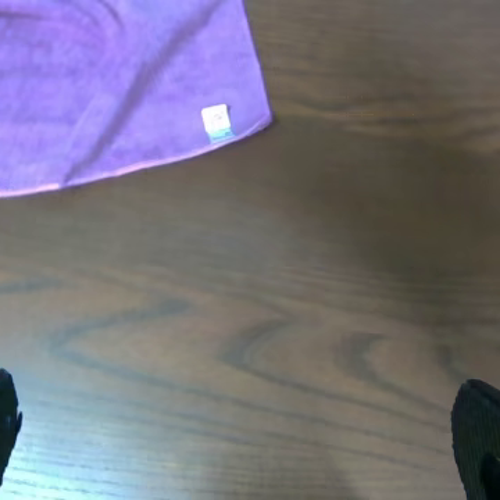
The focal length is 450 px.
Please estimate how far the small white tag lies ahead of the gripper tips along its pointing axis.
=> 34.0 cm forward.
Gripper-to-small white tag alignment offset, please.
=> I'd say 1.7 cm to the left and 1.2 cm up.
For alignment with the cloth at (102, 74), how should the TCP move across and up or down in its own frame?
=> The sideways and vertical offset from the gripper's axis to the cloth at (102, 74) is 11.9 cm to the left and 4.6 cm up.
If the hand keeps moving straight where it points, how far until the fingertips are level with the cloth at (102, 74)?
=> 35.8 cm.
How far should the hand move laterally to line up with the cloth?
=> Maybe 11.9 cm to the left.
